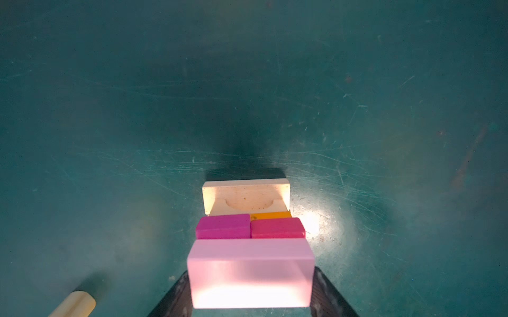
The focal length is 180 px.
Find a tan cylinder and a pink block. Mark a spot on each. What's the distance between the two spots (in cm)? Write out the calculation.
Tan cylinder: pixel (78, 305), depth ≈ 18.7 cm
Pink block: pixel (244, 273), depth ≈ 8.5 cm
Gap across the image ≈ 19.9 cm
Depth gap = 18.7 - 8.5 = 10.2 cm
Distance = sqrt(gap across the image^2 + depth gap^2) = sqrt(19.9^2 + 10.2^2) = 22.4 cm
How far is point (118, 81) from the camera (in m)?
0.14
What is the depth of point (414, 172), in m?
0.16
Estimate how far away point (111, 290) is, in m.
0.20
